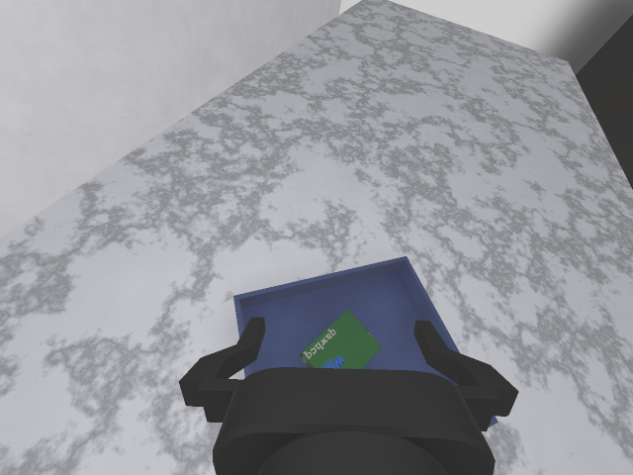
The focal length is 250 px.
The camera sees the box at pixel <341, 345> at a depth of twenty-three centimetres.
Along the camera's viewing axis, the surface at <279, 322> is twenty-six centimetres out.
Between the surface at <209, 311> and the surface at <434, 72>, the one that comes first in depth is the surface at <209, 311>.
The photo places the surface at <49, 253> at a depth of twenty-six centimetres.
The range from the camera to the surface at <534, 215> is forty-two centimetres.
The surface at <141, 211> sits thirty centimetres from the camera.
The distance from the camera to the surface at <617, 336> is thirty-one centimetres.
